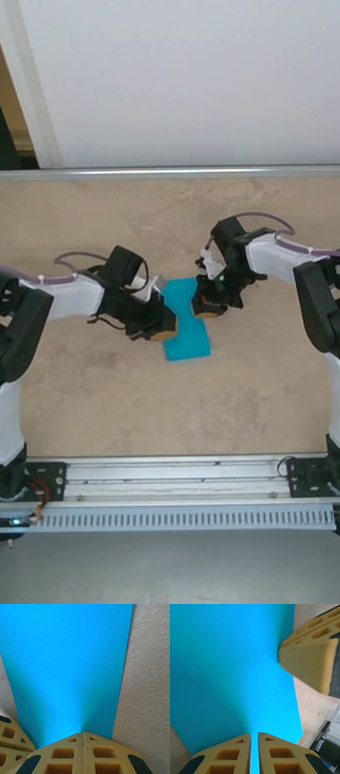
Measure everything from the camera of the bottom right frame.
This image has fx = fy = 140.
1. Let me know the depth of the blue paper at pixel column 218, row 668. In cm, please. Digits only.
6.6
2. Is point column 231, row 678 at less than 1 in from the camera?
no
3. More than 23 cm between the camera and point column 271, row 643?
no
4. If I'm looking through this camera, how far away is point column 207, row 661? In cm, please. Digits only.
6.0
